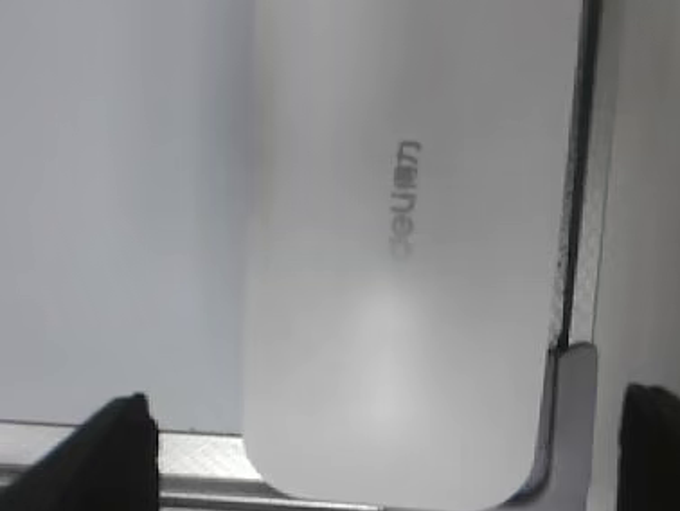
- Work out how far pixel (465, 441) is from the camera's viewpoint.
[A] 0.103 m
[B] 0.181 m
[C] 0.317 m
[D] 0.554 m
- B
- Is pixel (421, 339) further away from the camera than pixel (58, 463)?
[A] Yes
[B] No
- A
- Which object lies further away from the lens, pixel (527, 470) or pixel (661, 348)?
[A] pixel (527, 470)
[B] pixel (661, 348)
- B
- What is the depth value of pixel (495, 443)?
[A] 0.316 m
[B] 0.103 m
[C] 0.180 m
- C
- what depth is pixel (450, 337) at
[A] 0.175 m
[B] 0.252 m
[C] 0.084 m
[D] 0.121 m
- A
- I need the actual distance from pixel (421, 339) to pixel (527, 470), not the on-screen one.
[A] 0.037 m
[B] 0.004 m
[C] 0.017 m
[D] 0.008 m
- A
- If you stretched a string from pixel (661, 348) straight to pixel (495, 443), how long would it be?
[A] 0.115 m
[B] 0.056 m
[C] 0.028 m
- B
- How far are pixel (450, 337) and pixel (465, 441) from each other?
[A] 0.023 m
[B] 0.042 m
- A
